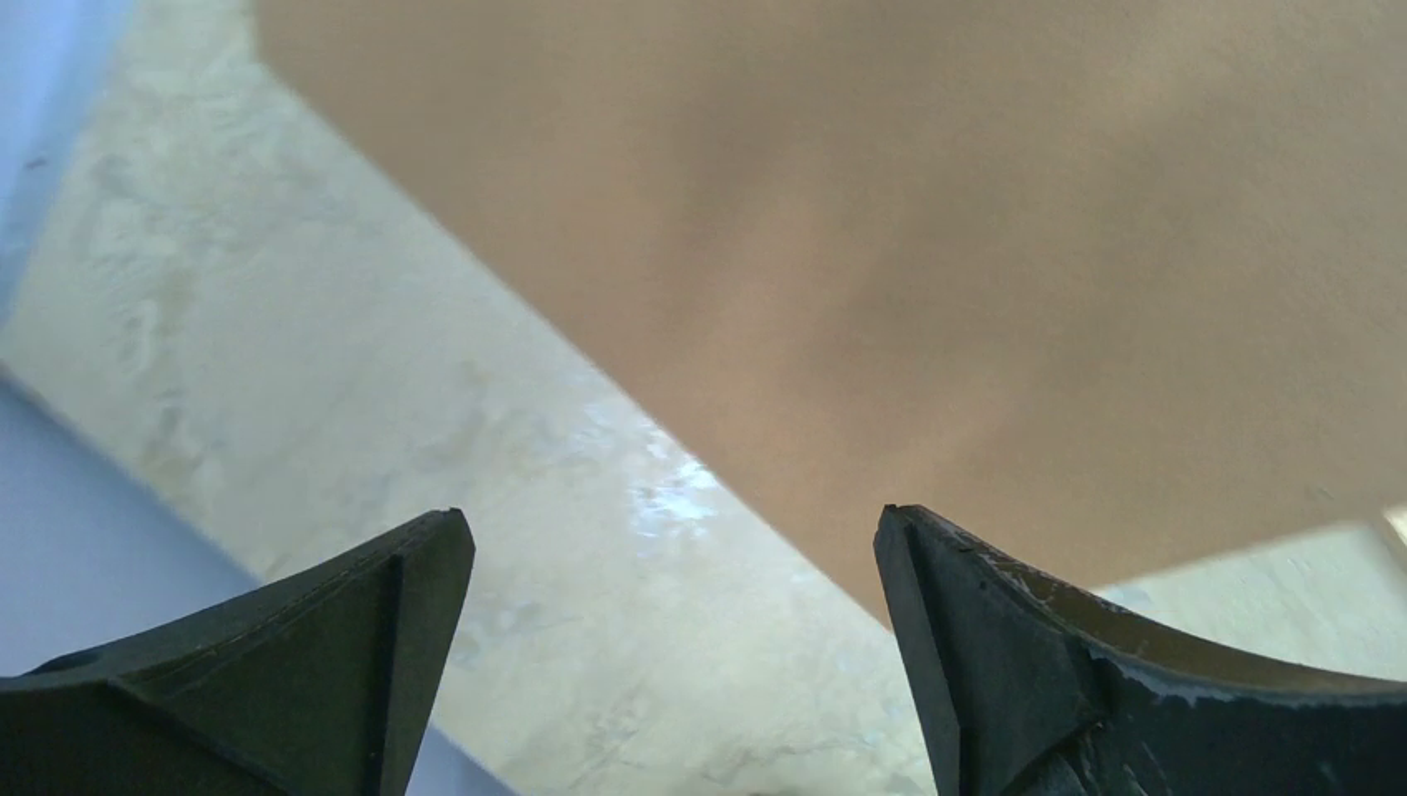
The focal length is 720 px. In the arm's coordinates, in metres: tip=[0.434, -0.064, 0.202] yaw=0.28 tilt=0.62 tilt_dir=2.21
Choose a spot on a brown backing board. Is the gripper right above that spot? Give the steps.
Brown backing board: pixel (969, 249)
Where the gripper would land: (791, 362)
Offset right in the image: about 0.071 m
Offset up in the image: about 0.050 m
Image right, in the arm's axes = (cos(yaw), sin(yaw)) = (cos(0.28), sin(0.28)) = (0.961, 0.276)
Image up, in the arm's axes = (-sin(yaw), cos(yaw)) = (-0.276, 0.961)
Move = offset right * image right + offset up * image up = 0.071 * (0.961, 0.276) + 0.050 * (-0.276, 0.961) = (0.054, 0.068) m
Goal = tip + move = (0.434, -0.064) + (0.054, 0.068) = (0.488, 0.004) m
Distance to move = sqrt(0.054^2 + 0.068^2) = 0.087 m
Lined up (within 0.02 m)? 0.087 >= 0.02, so no
